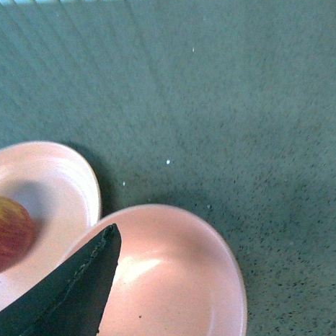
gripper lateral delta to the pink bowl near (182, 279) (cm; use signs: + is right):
-2.5
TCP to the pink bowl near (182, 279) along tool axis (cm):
7.9
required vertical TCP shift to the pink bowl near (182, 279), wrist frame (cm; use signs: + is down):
12.5
